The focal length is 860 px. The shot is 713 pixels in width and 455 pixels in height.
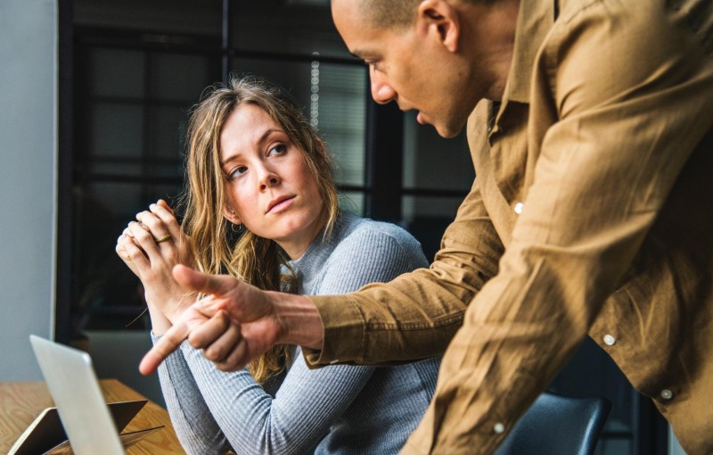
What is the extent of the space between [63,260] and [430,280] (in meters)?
2.54

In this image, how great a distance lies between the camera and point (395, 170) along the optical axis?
3.72 metres

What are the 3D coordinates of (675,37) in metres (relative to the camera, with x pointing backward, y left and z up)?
(-0.85, -0.32, 0.19)

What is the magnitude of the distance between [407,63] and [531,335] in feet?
1.24

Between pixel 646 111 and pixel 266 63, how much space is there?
2.93 m

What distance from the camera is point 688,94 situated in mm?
849

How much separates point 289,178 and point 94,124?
6.62ft

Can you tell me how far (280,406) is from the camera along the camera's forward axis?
148cm

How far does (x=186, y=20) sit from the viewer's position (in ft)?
11.6

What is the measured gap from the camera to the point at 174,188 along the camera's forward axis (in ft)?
11.6

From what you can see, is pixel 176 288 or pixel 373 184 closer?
pixel 176 288

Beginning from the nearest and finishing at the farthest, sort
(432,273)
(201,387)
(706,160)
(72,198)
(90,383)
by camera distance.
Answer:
1. (90,383)
2. (706,160)
3. (432,273)
4. (201,387)
5. (72,198)

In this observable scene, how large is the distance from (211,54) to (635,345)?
2805mm

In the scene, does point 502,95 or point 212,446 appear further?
point 212,446

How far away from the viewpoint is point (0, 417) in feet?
6.34

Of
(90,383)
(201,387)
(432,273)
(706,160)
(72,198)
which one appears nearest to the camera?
(90,383)

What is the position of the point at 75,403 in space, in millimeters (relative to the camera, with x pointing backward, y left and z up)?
(-913, 300, -188)

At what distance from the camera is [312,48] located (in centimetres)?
368

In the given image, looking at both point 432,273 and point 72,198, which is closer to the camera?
point 432,273

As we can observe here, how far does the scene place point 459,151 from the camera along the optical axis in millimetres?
3838

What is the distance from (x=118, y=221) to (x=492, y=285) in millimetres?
2885

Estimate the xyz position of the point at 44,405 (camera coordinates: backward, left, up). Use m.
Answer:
(-2.11, 0.77, -0.44)

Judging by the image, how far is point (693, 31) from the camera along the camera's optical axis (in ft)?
2.85
